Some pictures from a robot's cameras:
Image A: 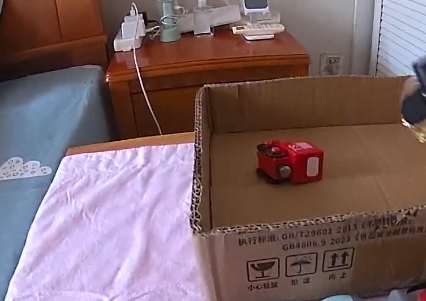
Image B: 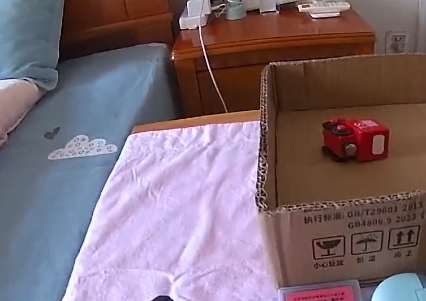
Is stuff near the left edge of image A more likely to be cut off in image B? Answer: No
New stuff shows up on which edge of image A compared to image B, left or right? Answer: Right
